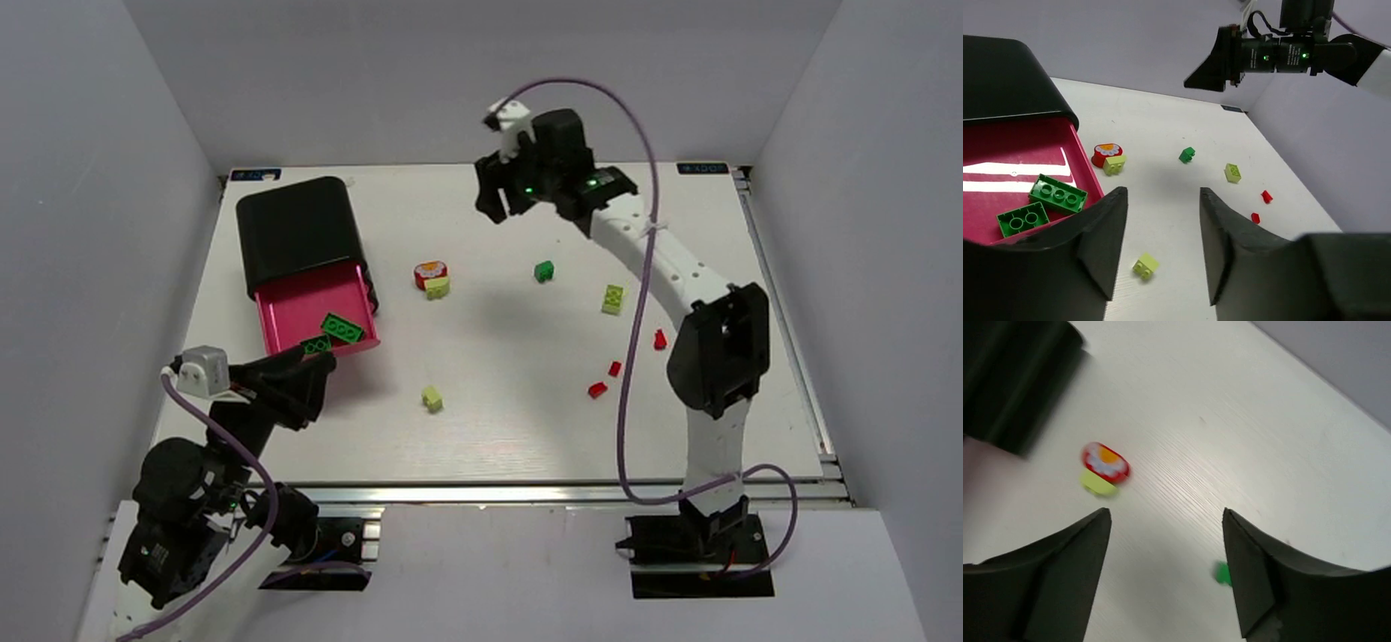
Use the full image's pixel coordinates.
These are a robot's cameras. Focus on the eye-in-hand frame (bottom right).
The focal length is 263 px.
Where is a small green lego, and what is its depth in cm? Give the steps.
Location: (1222, 573)
Opposite edges: (1223, 562), (1223, 584)
Size in the image = 584 - 562 = 22 px
Real size ≈ 2.8 cm
Distance from the camera = focal length × real size / size in the image = 263 × 2.8 / 22 = 33.5 cm
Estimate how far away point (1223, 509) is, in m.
0.363
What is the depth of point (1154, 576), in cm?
35.3
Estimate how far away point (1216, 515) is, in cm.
36.2
